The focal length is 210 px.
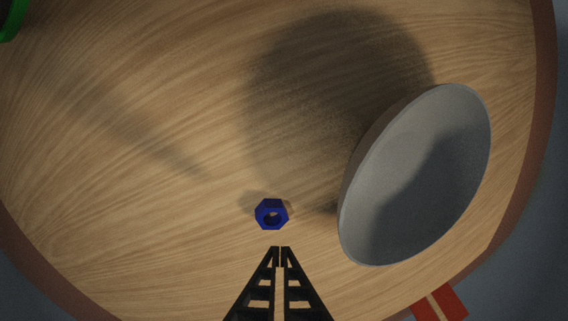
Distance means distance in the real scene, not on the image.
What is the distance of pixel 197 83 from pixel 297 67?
7.0 centimetres

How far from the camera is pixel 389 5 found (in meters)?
0.121

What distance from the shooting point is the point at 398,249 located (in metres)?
0.189

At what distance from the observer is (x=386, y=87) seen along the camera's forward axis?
15.2cm

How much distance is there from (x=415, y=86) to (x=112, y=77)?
251 millimetres

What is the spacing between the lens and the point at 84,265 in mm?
191

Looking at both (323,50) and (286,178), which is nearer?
(323,50)

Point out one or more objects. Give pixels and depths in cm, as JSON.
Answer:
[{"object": "nut", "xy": [271, 220], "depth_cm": 18.5}, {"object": "bowl", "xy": [413, 174], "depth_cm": 19.4}]

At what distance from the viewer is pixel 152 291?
0.229 m

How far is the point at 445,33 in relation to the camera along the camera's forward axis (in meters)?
0.134

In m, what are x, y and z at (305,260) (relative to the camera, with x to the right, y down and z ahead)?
(0.025, 0.119, 0.230)

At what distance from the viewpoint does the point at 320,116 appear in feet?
0.508

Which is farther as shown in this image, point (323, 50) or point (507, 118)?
point (507, 118)

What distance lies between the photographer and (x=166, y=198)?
0.539 feet

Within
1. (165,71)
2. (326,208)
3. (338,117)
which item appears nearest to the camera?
(165,71)

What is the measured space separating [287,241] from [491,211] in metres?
0.501

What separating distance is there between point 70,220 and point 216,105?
244 mm

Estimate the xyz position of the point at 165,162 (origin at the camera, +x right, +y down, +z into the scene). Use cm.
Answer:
(-9.5, 0.1, 15.0)
